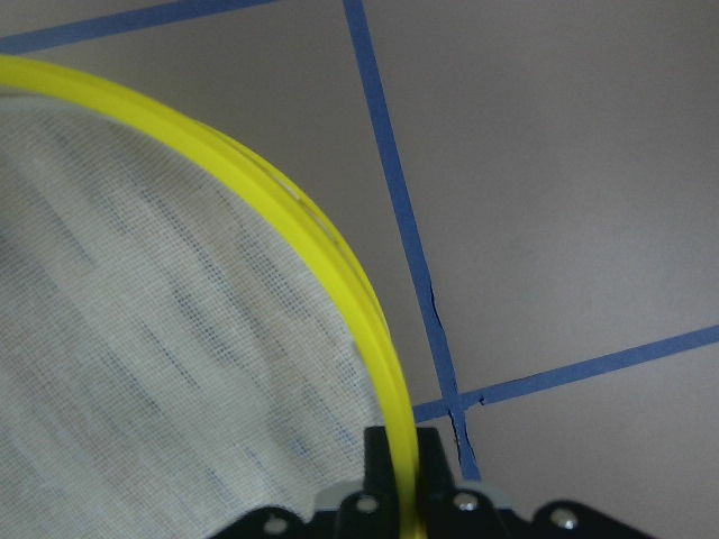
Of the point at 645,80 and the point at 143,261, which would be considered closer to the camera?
the point at 143,261

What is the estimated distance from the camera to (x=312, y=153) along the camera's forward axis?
0.276m

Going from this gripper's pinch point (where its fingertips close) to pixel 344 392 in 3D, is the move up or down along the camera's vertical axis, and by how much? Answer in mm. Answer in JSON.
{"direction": "up", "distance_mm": 20}

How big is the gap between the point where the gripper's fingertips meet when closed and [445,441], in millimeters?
141

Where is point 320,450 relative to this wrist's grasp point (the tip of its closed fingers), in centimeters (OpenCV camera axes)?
(-2.6, 0.0, 1.0)

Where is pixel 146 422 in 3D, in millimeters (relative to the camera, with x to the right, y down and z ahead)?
(-72, 51, 169)

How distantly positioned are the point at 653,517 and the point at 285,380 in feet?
0.866

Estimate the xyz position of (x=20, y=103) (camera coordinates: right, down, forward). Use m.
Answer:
(-0.091, -0.043, 0.136)

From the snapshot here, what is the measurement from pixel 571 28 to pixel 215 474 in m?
0.281

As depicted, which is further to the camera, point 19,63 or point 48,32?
point 48,32

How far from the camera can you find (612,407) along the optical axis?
298 mm

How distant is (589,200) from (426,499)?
0.729 ft

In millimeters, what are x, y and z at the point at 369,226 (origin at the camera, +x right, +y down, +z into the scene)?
(1, -21, 281)

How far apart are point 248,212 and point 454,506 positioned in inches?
3.66

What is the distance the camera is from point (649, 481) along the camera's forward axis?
0.303 meters

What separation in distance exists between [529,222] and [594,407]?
113 mm

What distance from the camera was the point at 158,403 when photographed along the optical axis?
0.549 ft

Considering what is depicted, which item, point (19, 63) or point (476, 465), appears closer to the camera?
point (19, 63)

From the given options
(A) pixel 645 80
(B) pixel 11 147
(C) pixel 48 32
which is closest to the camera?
(B) pixel 11 147

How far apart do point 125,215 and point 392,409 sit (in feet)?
0.309

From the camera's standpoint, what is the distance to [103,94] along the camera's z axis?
0.369 feet

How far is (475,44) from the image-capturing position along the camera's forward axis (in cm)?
28.1

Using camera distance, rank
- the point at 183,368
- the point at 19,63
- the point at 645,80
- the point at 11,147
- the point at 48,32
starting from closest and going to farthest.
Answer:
1. the point at 19,63
2. the point at 11,147
3. the point at 183,368
4. the point at 48,32
5. the point at 645,80

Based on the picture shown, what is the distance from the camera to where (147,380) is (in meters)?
0.165

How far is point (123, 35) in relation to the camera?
0.868ft

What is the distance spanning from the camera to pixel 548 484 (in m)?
0.297

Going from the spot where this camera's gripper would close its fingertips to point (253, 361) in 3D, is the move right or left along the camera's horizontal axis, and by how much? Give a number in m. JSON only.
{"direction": "left", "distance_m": 0.047}
